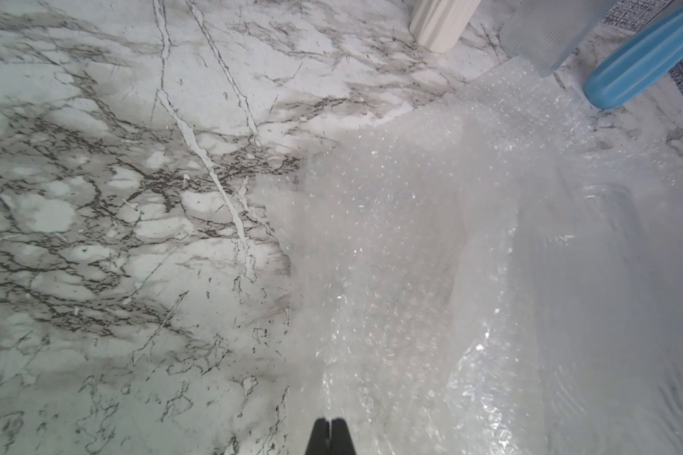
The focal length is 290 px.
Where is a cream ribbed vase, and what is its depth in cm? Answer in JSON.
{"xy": [435, 29], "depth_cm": 30.6}
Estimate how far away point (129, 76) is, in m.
0.214
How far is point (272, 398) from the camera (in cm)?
17.2
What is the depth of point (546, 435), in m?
0.210
